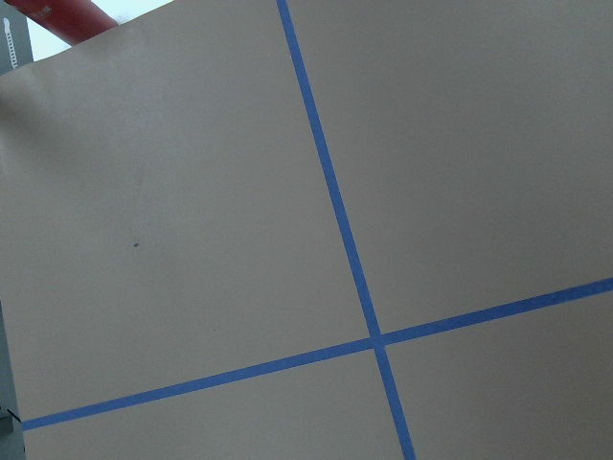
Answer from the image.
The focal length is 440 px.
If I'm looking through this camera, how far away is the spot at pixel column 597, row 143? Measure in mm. 371 millimeters or so.
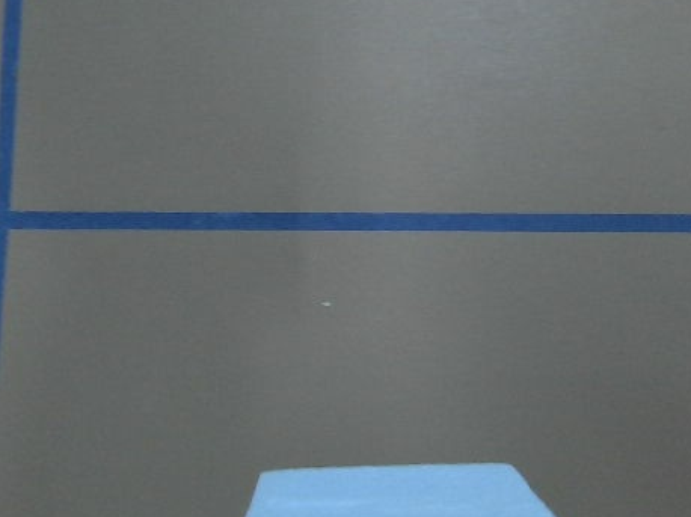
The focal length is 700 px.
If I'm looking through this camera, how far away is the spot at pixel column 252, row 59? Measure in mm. 384 millimeters or so.
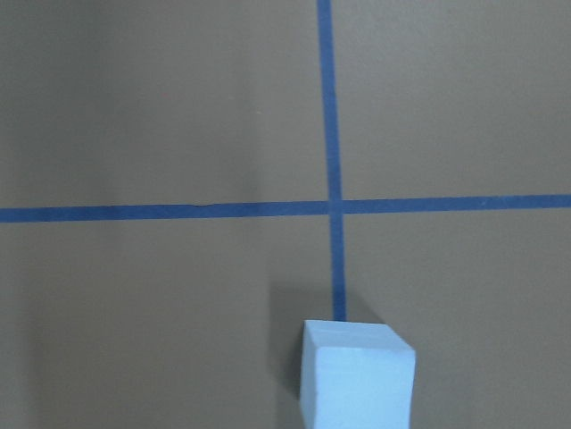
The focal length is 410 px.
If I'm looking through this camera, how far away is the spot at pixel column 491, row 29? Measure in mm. 297 millimeters or so.
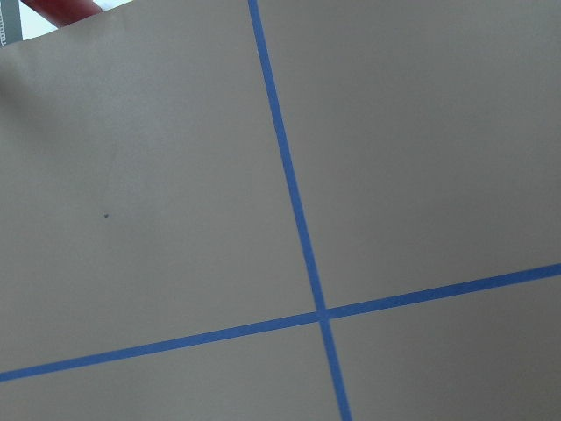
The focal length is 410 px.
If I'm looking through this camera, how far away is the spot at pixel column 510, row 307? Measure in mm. 366 millimeters or so.
